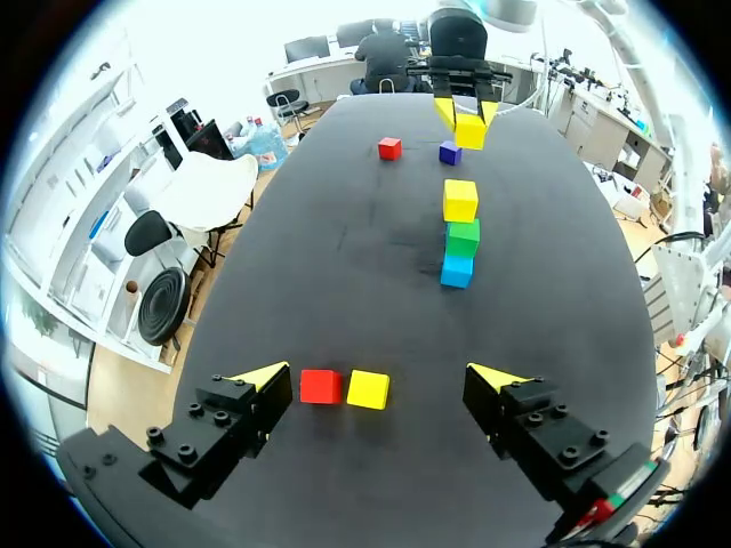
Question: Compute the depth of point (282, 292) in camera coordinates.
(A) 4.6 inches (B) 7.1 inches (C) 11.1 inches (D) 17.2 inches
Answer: C

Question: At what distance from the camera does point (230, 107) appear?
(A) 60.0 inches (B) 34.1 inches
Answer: A

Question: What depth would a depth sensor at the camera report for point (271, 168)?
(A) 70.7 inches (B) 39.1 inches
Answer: A

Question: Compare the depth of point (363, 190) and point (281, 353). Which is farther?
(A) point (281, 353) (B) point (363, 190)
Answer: B

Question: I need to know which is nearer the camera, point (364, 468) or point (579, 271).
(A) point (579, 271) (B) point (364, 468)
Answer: B

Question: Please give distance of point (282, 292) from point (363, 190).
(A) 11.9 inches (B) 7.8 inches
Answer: B

